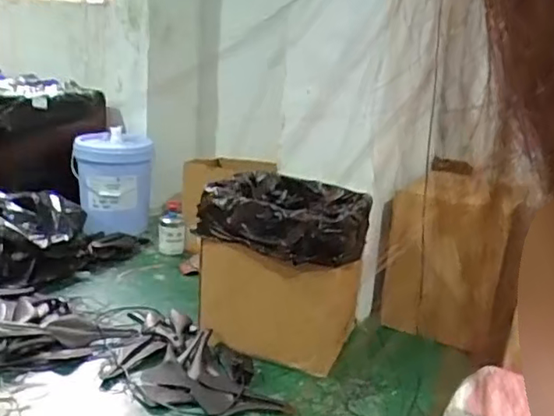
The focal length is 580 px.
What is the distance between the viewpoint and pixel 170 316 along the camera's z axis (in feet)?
5.263

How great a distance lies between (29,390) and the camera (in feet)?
4.193

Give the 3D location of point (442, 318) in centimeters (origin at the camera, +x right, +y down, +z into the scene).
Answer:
(43.5, 28.9, 150.2)

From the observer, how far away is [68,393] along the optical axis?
4.213 ft

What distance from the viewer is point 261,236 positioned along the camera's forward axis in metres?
1.305

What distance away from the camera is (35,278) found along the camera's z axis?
1.687m

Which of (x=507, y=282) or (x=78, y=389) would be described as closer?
(x=78, y=389)

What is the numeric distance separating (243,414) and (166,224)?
842 mm

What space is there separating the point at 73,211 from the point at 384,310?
107.6 centimetres

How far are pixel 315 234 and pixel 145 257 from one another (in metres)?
0.900

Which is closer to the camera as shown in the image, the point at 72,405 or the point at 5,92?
the point at 72,405

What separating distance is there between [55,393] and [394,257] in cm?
89.1

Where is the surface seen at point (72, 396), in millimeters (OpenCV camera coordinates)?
(-455, 417, 1274)

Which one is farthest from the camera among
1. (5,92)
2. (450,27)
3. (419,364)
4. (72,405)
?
(5,92)

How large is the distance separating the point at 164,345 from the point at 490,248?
88.1cm

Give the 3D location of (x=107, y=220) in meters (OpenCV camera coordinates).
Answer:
(-0.603, 0.046, 2.056)

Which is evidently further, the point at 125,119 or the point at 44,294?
the point at 125,119

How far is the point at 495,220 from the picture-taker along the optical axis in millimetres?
1510

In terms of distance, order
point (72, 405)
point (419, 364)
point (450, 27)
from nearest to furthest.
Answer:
1. point (72, 405)
2. point (419, 364)
3. point (450, 27)

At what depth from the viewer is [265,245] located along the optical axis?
1309 millimetres

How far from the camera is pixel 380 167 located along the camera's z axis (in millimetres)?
1586

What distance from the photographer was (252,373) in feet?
4.465

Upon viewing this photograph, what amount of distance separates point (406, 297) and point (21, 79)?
148.5cm
